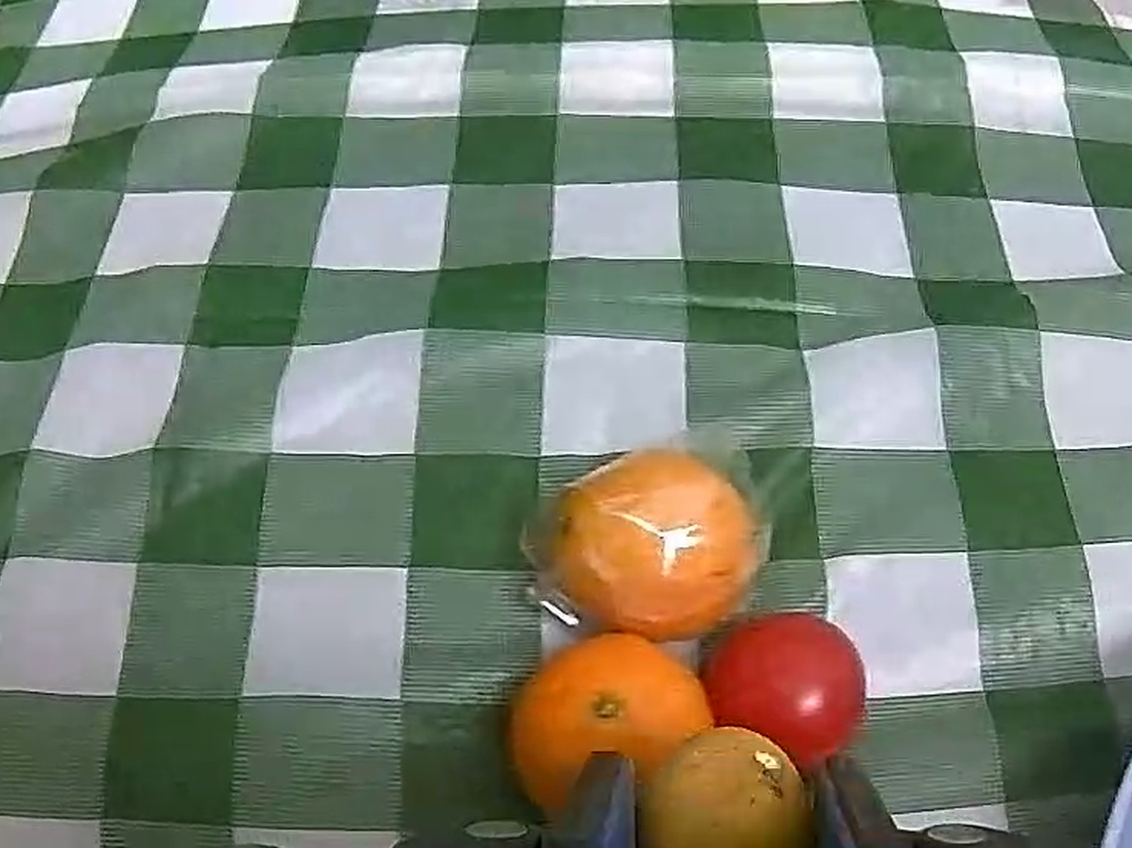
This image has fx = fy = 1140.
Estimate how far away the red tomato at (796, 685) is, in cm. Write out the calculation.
Actual size ≈ 3.2 cm
Edges: (717, 644), (862, 720)
Size in the image = √((862 - 717)² + (720 - 644)²) = 164 px
Distance from the camera = focal length · actual size / size in the image = 1140 · 3.2 / 164 = 22.2 cm
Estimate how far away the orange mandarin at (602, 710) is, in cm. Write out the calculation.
Actual size ≈ 3.7 cm
Edges: (508, 758), (689, 666)
Size in the image = √((689 - 508)² + (758 - 666)²) = 203 px
Distance from the camera = focal length · actual size / size in the image = 1140 · 3.7 / 203 = 20.8 cm
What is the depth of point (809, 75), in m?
0.322
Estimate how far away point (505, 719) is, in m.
0.222
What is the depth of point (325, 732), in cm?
21.3
